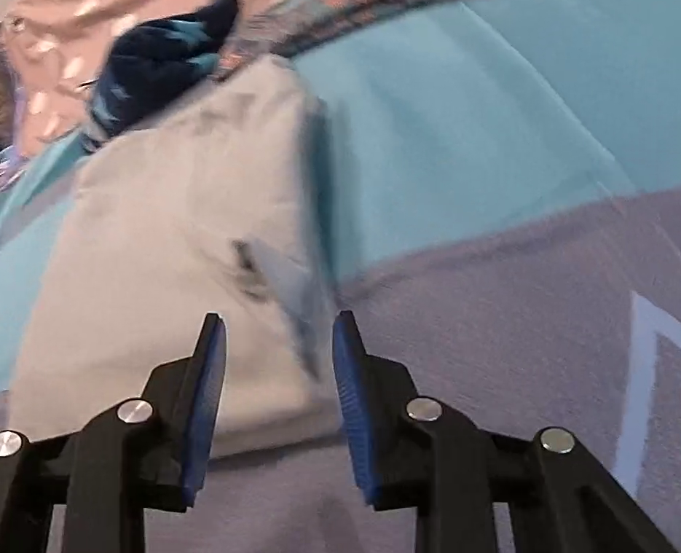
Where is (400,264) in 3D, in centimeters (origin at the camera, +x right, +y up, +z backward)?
(2.5, 0.5, -18.2)

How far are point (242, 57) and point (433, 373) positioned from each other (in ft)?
1.047

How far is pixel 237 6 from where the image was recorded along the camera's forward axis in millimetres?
467

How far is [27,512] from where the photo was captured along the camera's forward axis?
5.2 centimetres

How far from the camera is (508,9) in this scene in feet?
0.924

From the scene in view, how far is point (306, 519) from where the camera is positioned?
139mm

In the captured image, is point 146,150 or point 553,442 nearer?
point 553,442

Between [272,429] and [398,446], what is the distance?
0.089 meters

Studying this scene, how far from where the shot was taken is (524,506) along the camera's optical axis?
0.244 feet

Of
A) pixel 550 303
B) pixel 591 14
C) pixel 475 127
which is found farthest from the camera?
pixel 591 14

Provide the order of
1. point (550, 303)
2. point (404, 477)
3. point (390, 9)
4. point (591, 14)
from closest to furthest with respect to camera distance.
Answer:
point (404, 477) → point (550, 303) → point (591, 14) → point (390, 9)

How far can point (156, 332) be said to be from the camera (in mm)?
208

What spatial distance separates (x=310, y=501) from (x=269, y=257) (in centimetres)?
10.4

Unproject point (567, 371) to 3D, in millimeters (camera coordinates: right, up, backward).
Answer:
(75, -33, -132)

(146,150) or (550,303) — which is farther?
(146,150)

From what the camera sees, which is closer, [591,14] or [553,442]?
[553,442]

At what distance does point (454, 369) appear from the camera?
0.149 meters

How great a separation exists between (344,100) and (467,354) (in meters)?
0.191

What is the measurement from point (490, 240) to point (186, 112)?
0.292 meters

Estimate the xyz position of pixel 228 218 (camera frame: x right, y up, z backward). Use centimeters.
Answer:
(-5.7, 2.9, -22.3)

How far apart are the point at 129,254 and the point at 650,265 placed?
0.290m

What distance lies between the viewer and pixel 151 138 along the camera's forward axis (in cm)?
36.4

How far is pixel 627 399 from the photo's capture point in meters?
0.118
